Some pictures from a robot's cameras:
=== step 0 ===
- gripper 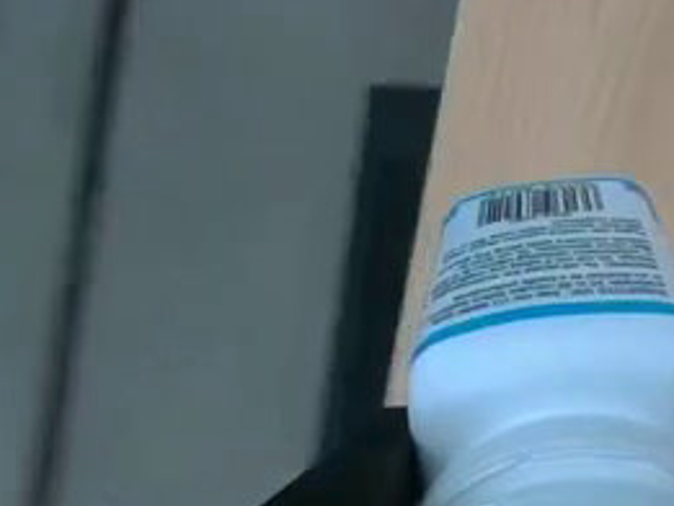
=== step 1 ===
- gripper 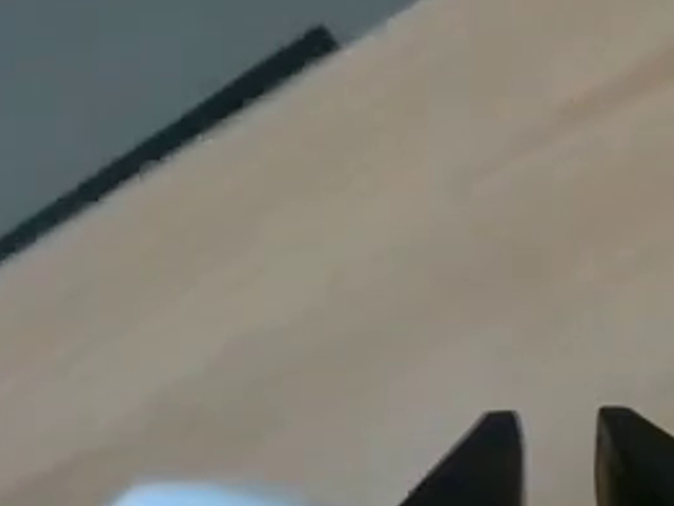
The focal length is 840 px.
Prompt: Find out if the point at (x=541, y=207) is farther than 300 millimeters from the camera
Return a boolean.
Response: False

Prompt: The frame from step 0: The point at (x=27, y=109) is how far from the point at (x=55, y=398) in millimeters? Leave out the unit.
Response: 615

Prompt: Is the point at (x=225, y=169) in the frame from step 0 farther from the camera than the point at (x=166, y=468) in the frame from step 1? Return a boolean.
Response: True

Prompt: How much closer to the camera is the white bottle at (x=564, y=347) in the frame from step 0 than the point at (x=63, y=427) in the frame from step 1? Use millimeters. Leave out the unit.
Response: 107

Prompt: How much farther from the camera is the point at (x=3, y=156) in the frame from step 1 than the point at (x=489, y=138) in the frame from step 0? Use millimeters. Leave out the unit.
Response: 1078

